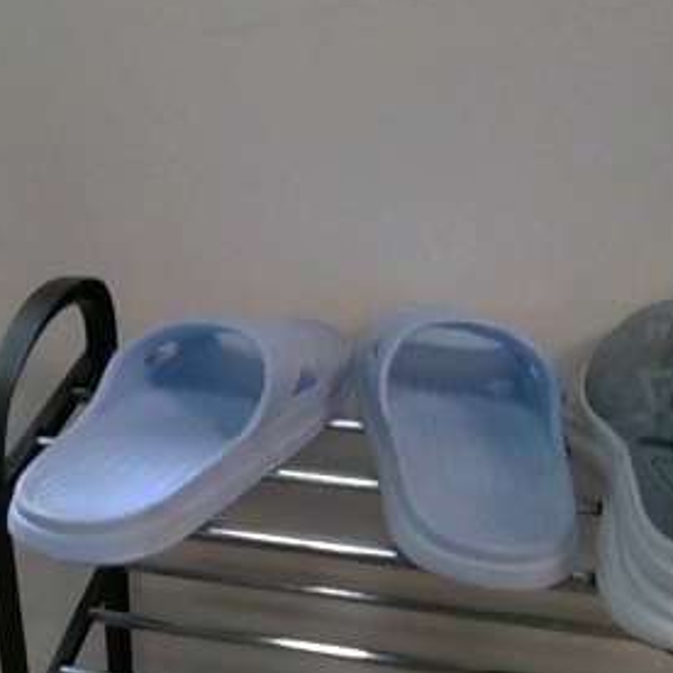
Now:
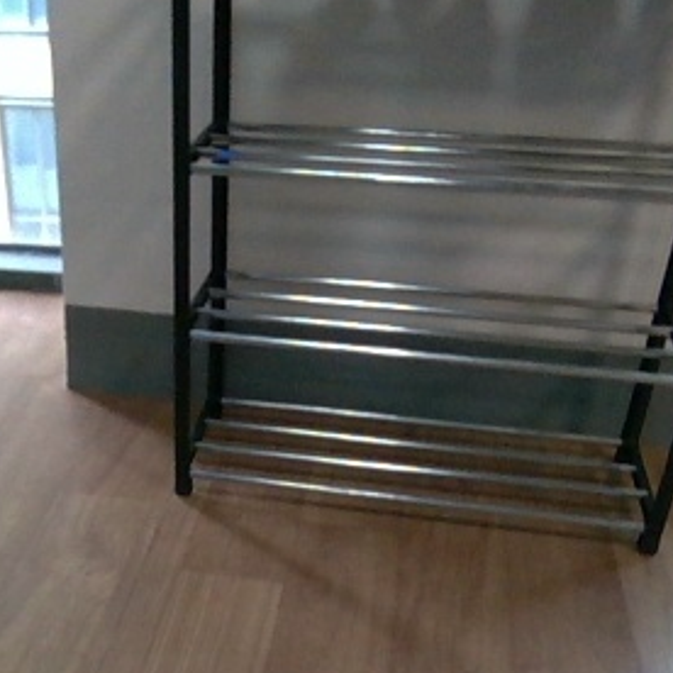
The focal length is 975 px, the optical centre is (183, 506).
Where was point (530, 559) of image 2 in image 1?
hidden
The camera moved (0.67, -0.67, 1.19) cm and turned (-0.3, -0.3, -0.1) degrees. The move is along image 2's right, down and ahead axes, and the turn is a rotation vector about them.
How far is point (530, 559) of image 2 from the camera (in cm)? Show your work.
Match in image 1: hidden, so can't triangulate
Estimated depth ~ 100.2 cm
